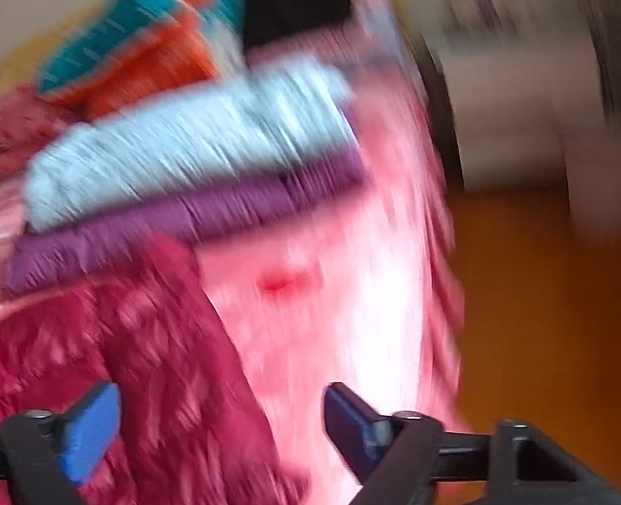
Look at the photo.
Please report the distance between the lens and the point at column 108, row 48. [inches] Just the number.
44.9

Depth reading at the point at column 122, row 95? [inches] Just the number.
48.0

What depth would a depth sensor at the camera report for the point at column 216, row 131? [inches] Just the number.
17.1

